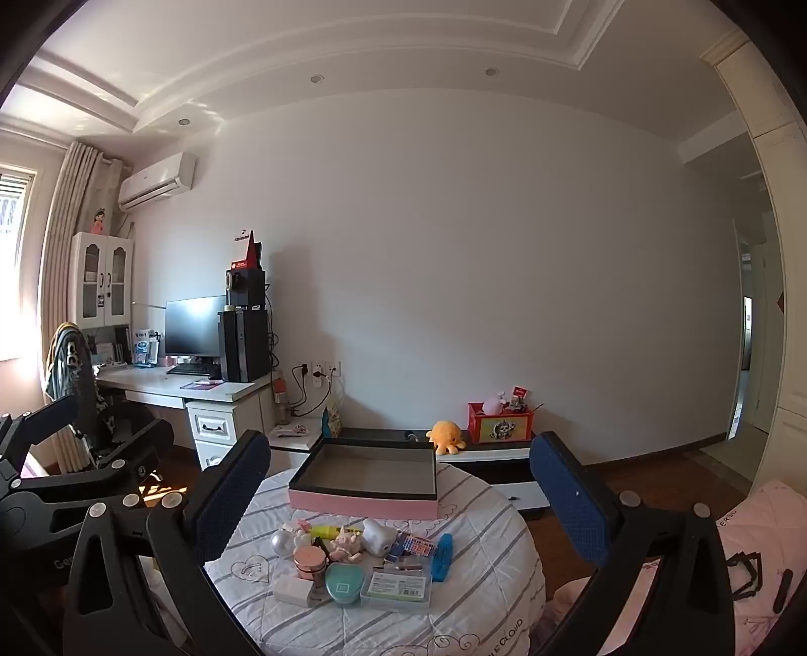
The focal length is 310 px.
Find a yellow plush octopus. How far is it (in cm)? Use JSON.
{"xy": [445, 434], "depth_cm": 145.9}
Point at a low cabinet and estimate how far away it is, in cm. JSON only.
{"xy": [484, 454], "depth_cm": 141.5}
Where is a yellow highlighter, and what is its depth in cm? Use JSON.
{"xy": [328, 530], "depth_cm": 45.6}
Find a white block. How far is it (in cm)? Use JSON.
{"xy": [294, 591], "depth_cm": 30.3}
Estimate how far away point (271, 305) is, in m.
1.754
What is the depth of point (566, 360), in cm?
168.4
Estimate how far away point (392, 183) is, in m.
1.655
